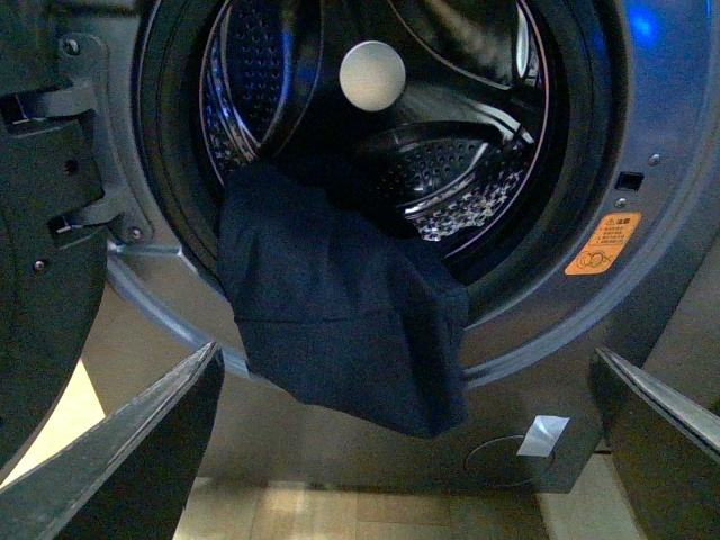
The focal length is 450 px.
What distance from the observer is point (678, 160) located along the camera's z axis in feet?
1.123

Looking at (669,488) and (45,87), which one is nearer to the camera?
(669,488)

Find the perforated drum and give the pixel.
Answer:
(450, 169)

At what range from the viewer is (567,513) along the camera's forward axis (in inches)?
24.60

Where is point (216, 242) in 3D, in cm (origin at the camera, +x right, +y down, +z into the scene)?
(-13.9, -3.3, 43.4)

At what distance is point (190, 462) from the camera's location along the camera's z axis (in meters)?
0.087

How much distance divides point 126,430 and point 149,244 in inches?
15.29

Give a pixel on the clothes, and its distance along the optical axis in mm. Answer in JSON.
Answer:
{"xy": [339, 305], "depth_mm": 427}

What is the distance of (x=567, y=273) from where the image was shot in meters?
0.414

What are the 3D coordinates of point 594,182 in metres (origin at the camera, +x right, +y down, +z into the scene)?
(0.193, -0.077, 0.367)

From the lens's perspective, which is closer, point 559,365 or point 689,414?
point 689,414

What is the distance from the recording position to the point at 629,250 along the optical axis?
0.394m

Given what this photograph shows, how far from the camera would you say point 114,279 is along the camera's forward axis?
42.4 centimetres

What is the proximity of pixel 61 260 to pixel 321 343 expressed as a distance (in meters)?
0.225

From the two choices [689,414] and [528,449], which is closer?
[689,414]

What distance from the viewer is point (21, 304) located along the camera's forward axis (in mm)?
320

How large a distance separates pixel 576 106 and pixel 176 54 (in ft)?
1.001

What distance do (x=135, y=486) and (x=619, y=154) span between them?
382 mm

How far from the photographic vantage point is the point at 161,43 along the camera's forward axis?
1.062 feet
